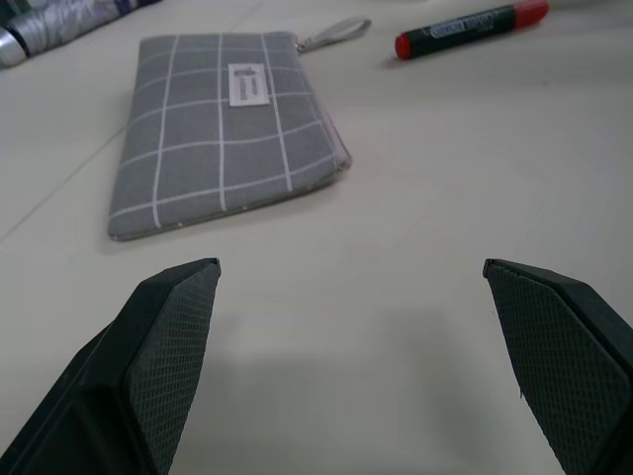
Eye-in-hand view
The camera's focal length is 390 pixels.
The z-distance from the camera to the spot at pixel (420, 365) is 11.5 cm.
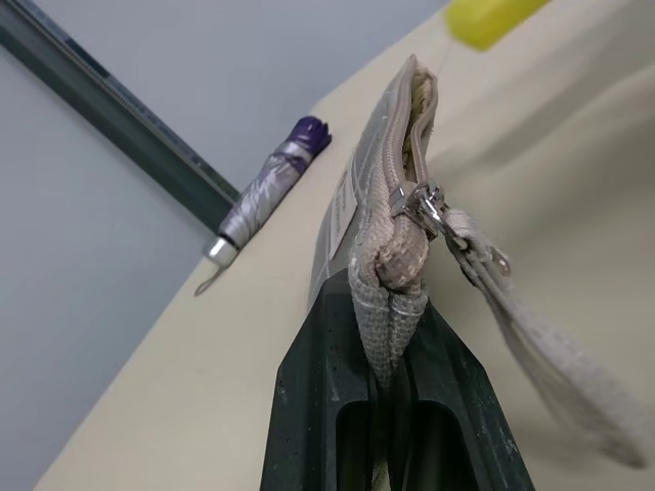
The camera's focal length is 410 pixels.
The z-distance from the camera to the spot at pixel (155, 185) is 88.1 cm.
